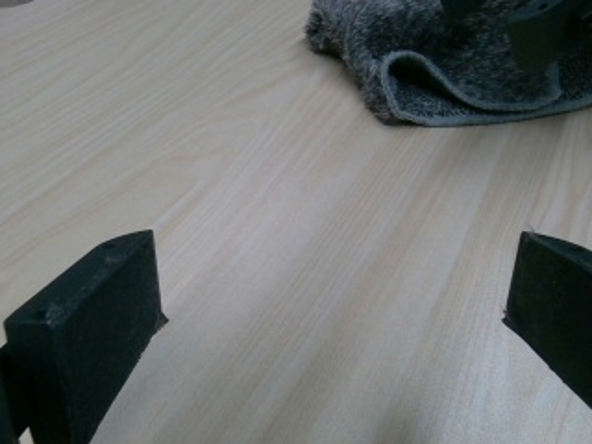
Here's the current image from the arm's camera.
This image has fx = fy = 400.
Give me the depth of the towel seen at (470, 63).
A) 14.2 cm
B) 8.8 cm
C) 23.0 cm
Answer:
C) 23.0 cm
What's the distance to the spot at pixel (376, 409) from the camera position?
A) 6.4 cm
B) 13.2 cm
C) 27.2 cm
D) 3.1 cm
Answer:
B) 13.2 cm
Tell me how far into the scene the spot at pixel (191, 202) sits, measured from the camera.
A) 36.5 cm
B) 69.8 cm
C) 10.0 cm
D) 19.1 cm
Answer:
D) 19.1 cm
